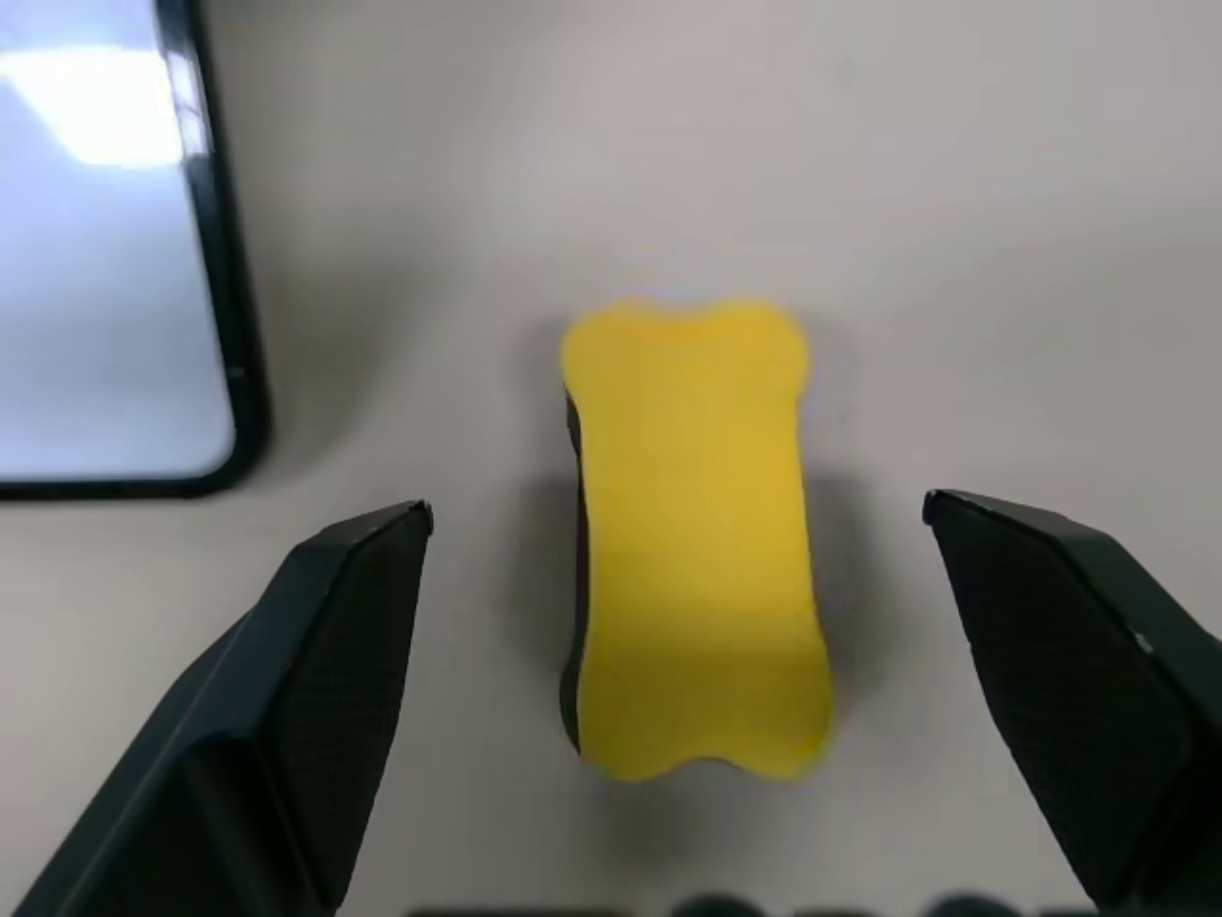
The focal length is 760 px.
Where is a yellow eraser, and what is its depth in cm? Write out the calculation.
Position in the image: (697, 660)
Edge pixels: (696, 312), (696, 757)
Span in the image = 757 - 312 = 445 px
True span ≈ 6.0 cm
Depth = focal length × true span / span in the image = 760 × 6.0 / 445 = 10.2 cm
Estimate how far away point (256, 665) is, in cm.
6.3
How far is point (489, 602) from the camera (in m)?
0.115
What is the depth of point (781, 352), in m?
0.106
